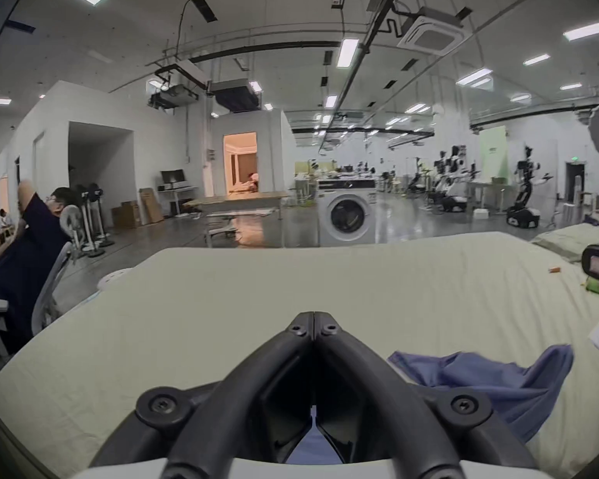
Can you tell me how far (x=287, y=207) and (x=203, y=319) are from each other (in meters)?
5.83

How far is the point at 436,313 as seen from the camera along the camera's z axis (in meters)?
0.46

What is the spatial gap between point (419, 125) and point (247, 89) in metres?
6.84

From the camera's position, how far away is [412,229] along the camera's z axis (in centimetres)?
323.2

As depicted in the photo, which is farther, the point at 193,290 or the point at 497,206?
the point at 497,206

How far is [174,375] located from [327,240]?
194.2 cm

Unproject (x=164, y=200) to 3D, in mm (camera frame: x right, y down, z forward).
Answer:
(-3700, -972, 5219)

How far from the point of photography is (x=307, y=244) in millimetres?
2848

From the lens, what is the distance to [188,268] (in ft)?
2.69

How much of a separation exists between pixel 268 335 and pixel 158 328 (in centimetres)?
28.2

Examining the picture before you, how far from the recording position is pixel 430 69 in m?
4.39

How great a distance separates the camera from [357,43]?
2766mm

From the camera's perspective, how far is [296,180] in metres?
6.67

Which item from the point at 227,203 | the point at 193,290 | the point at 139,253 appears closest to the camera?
the point at 193,290

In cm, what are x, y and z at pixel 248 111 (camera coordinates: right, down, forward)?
(-168.9, -406.2, 611.8)

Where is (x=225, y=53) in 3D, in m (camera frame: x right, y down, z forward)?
(-1.630, -3.822, 3.308)

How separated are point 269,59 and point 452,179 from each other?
698.9 cm

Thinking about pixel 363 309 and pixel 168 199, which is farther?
pixel 168 199

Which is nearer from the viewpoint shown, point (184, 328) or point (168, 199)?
point (184, 328)

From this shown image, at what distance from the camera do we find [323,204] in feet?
6.82

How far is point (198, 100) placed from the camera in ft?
17.44

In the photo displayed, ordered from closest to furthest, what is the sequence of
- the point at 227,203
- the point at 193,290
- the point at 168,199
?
the point at 193,290
the point at 227,203
the point at 168,199

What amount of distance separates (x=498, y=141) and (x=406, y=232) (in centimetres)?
367.6
